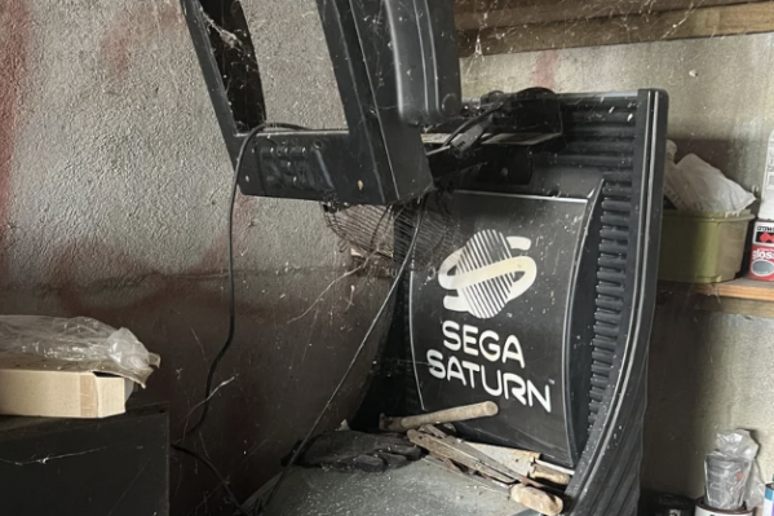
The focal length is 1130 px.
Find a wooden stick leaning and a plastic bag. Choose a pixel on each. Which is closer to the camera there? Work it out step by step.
Wooden stick leaning: pixel (441, 417), depth ≈ 182.8 cm
Plastic bag: pixel (54, 343), depth ≈ 151.6 cm
Depths: 151.6 < 182.8
Answer: plastic bag
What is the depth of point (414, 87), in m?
1.33
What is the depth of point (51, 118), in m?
1.73
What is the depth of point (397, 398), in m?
1.93
